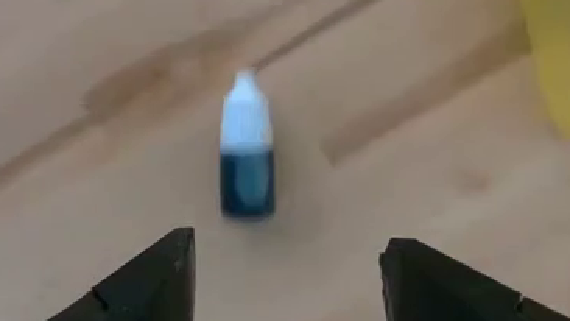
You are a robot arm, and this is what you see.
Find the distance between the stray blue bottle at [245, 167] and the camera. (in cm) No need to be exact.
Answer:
Approx. 16 centimetres.
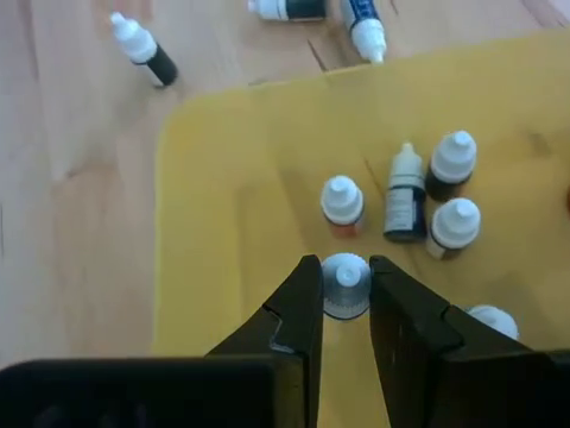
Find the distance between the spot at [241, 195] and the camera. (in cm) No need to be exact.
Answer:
Approx. 21 centimetres.
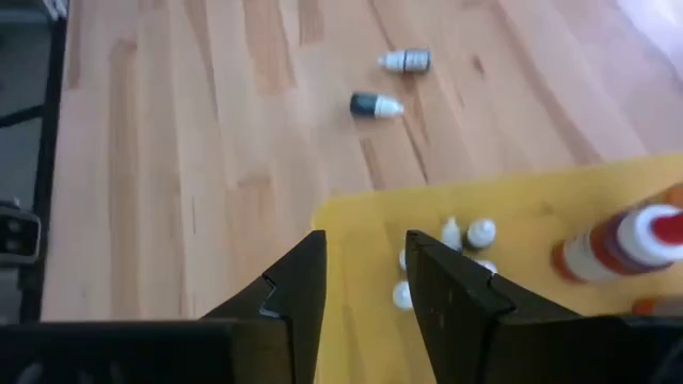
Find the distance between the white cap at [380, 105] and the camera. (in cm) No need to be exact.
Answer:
Approx. 31 centimetres.
